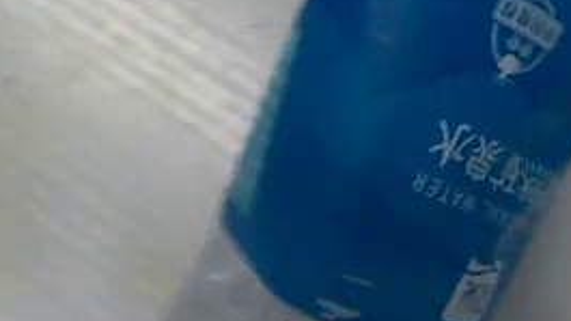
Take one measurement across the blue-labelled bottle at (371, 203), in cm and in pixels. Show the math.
Physical span ≈ 5.3 cm
Edges: (250, 136), (510, 281)
Span in pixels = √((510 − 250)² + (281 − 136)²) = 298 px
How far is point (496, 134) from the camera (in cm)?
13.0
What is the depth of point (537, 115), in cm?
13.2
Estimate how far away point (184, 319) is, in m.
0.203
